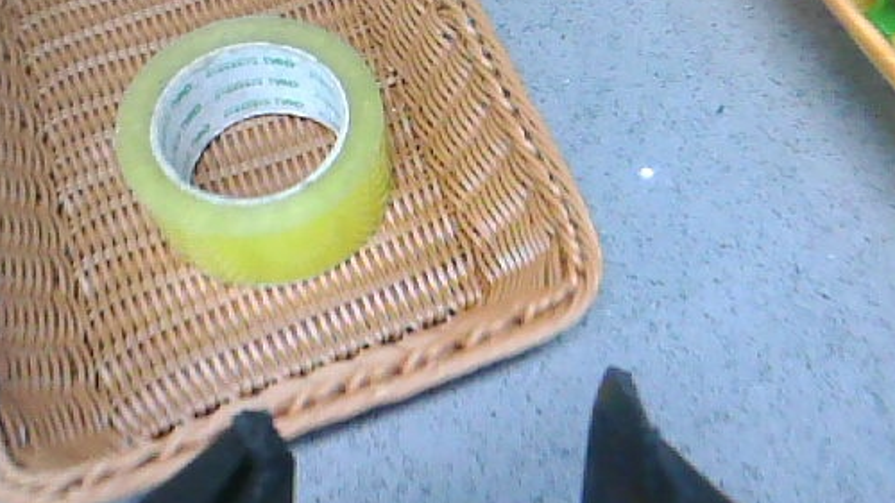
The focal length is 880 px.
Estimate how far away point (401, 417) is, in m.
0.373
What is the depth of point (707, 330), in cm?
38.8
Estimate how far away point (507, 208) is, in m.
0.373
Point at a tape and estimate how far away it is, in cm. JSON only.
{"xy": [240, 68], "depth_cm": 38.8}
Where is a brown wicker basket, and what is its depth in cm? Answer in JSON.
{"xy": [101, 358], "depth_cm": 37.4}
